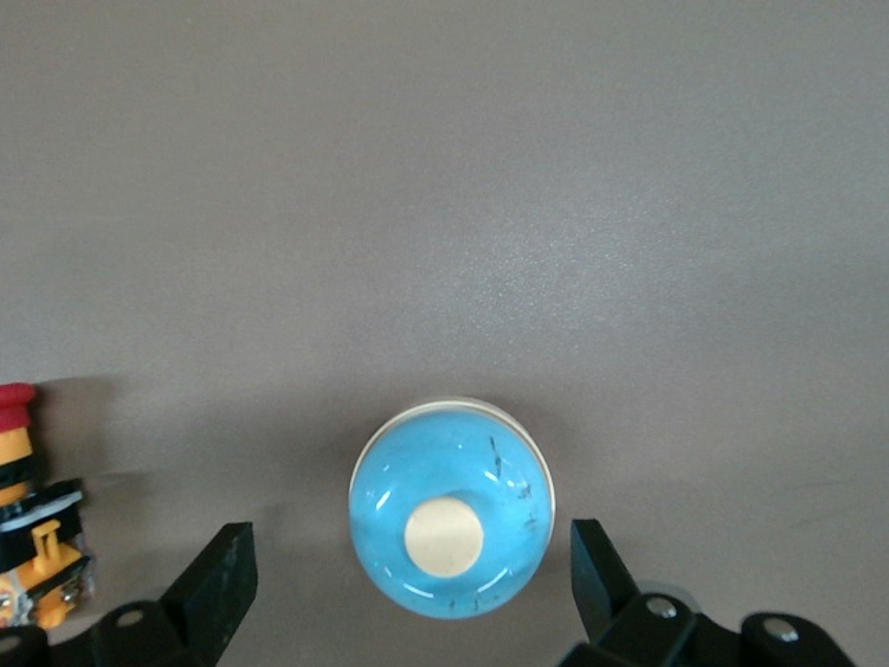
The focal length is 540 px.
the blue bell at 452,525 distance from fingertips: 0.027 m.
